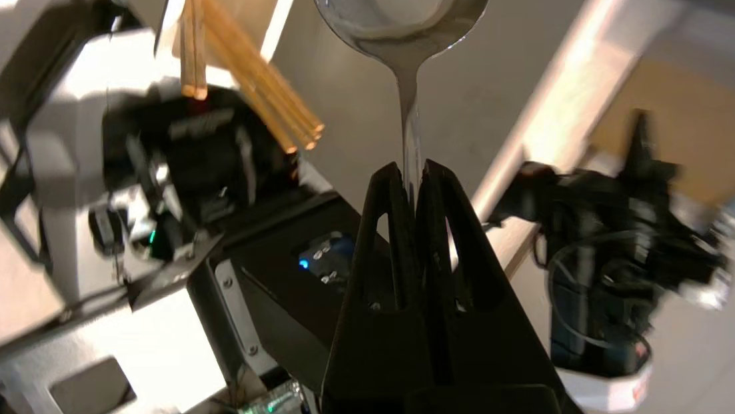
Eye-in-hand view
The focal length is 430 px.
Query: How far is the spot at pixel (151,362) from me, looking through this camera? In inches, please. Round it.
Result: 17 inches
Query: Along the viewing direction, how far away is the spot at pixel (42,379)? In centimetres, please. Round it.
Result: 37 centimetres
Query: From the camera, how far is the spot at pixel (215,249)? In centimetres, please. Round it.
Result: 46 centimetres
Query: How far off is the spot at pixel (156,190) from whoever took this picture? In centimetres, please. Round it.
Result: 73 centimetres
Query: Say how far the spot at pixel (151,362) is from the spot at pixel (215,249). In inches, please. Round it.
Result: 5 inches
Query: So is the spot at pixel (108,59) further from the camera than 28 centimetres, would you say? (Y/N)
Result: Y
